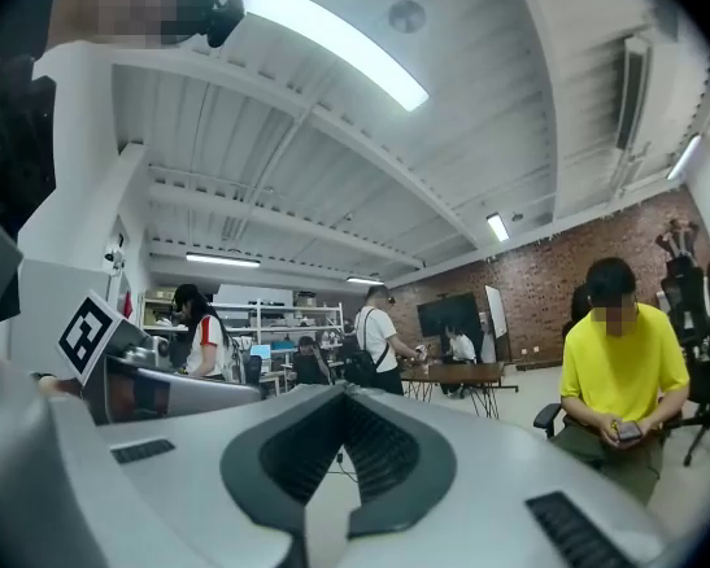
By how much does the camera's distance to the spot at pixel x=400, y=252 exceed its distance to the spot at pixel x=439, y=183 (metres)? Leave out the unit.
2.02
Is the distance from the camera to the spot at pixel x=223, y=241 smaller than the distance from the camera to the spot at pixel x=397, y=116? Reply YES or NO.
NO.
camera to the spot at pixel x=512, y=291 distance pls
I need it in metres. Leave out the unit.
3.43
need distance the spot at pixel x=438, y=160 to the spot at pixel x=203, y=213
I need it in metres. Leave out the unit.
3.05
